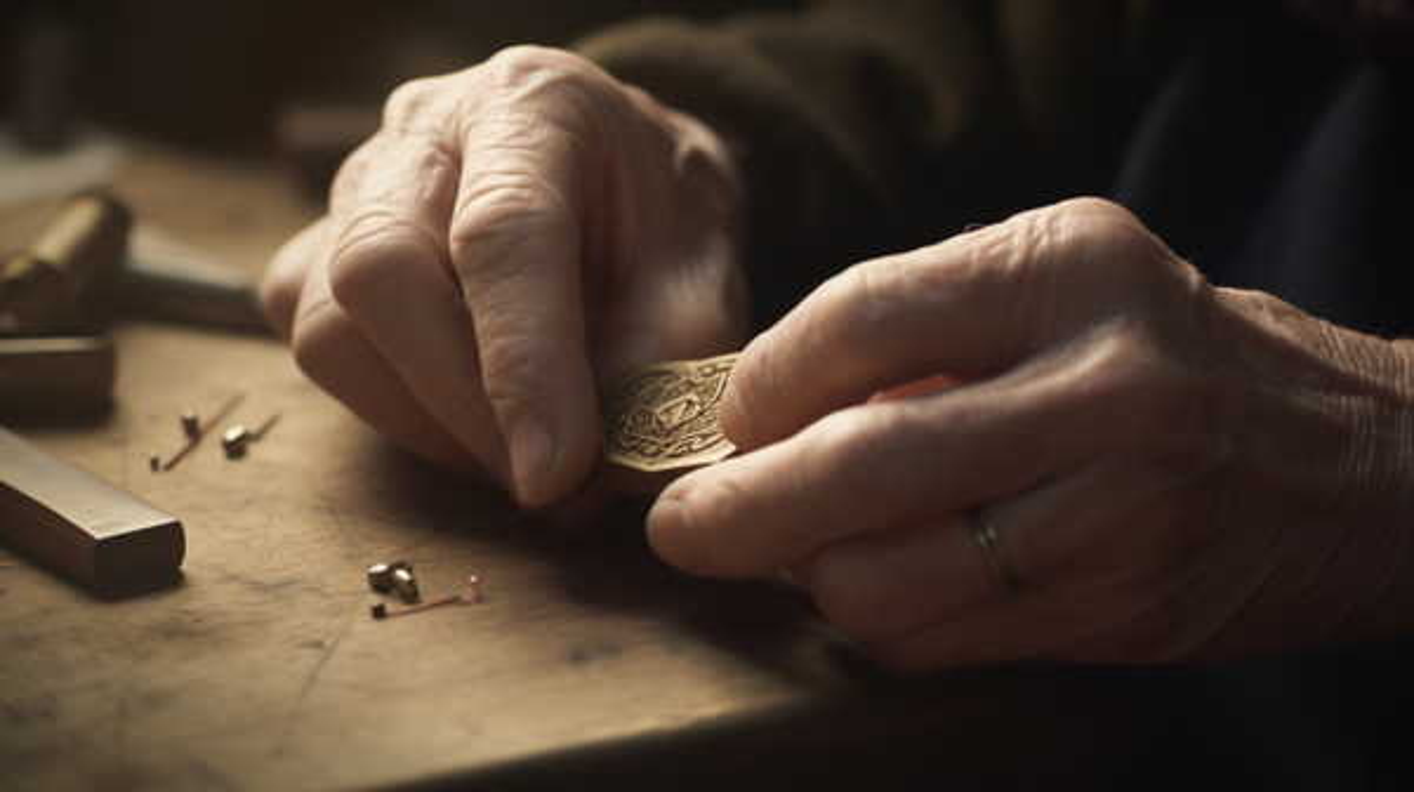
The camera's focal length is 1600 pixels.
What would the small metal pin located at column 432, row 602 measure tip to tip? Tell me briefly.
That's around 2.1 cm.
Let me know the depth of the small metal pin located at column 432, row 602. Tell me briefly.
About 30.8 cm.
